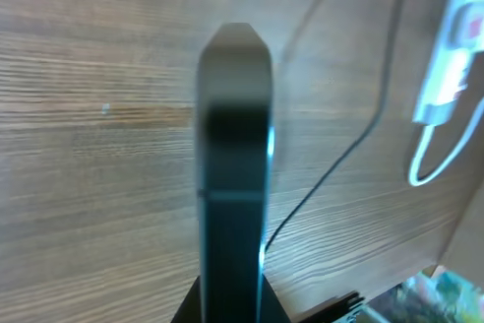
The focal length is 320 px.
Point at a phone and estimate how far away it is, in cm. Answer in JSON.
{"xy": [235, 177], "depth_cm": 5.3}
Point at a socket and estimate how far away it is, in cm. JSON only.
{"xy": [466, 35], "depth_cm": 35.8}
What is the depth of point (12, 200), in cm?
20.7
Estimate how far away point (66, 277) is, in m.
0.252
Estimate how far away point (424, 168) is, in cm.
53.9
